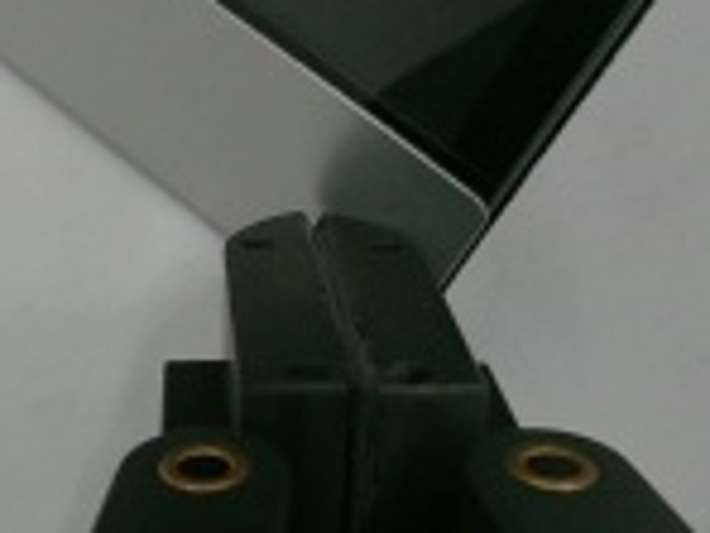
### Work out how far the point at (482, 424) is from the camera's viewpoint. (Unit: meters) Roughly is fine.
About 0.08 m

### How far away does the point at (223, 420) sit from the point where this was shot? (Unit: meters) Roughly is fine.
About 0.08 m

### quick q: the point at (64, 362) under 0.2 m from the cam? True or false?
True

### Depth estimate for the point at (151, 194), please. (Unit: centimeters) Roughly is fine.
About 12 cm

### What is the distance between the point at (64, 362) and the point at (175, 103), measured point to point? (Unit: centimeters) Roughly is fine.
About 3 cm

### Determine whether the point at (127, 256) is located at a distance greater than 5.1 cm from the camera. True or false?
True

